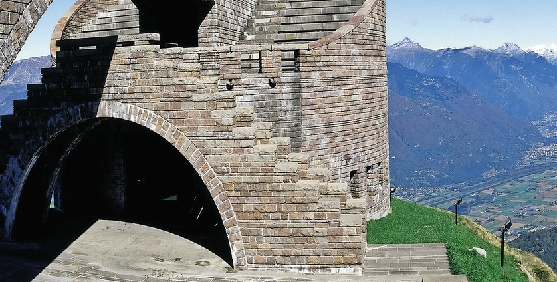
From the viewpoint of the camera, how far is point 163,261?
1313 centimetres

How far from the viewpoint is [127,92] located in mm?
12947

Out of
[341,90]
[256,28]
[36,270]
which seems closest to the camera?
[36,270]

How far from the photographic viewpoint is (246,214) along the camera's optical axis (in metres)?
12.5

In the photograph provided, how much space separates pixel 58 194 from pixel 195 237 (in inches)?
201

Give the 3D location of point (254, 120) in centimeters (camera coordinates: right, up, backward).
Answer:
(-45, 36, -1257)

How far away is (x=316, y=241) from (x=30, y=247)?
569cm

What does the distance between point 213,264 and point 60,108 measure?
167 inches

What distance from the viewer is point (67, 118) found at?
1352cm

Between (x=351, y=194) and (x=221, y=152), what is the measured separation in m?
4.91

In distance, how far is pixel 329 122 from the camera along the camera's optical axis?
583 inches

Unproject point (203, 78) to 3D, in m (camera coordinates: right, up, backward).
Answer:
(-1.35, 1.10, -12.58)

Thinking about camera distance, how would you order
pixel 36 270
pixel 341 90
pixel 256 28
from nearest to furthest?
pixel 36 270 < pixel 341 90 < pixel 256 28

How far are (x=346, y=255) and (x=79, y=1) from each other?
1208 centimetres

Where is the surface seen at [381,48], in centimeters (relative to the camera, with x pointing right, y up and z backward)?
(238, 224, -1762)

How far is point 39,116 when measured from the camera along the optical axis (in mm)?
13683

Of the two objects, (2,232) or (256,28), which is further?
(256,28)

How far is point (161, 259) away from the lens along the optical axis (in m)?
13.3

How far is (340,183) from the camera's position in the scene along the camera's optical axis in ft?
39.7

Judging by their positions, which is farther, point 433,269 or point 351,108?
point 351,108

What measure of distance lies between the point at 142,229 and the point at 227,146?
4.43m

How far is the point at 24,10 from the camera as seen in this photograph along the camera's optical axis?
27.1 ft
